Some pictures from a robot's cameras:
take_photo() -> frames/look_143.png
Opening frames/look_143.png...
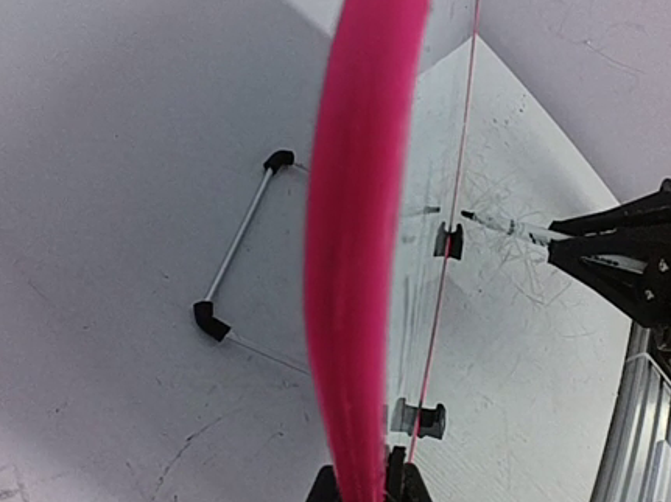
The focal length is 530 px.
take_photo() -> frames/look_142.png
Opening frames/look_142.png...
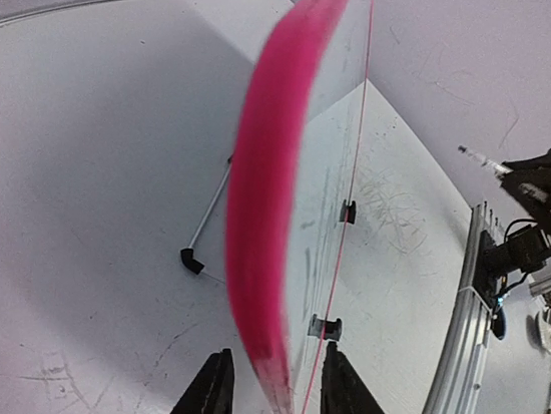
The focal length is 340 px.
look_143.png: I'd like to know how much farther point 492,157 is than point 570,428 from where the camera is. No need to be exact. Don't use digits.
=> one hundred thirty-five millimetres
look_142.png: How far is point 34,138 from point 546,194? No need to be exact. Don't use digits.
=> four hundred seventy-eight millimetres
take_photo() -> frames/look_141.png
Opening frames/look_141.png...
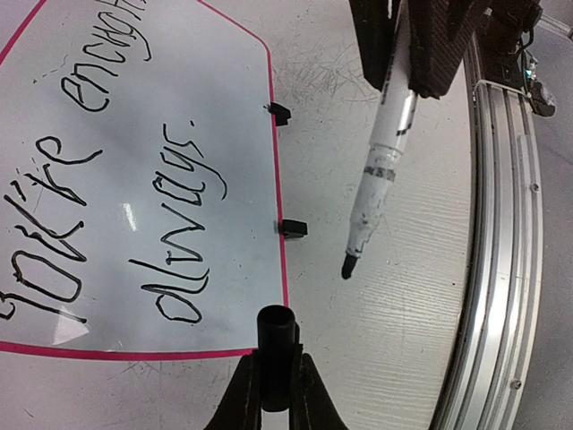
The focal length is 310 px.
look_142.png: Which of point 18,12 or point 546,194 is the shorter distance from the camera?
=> point 546,194
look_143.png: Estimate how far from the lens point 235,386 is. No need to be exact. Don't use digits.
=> two hundred ninety-six millimetres
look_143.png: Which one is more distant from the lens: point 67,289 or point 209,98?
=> point 209,98
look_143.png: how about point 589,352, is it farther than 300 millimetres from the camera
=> yes
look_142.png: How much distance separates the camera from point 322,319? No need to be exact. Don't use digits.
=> three hundred forty-nine millimetres
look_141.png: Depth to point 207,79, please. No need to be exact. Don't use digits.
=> three hundred five millimetres
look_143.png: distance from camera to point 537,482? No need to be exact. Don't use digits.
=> three hundred eighty millimetres
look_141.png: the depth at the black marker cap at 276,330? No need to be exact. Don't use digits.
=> eighty-one millimetres
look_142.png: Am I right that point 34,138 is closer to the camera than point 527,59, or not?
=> yes
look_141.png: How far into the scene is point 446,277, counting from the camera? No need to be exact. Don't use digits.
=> two hundred ninety-seven millimetres
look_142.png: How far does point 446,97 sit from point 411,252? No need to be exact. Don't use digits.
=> three hundred ninety-four millimetres
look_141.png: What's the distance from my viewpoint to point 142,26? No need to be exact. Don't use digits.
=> two hundred fifty-six millimetres
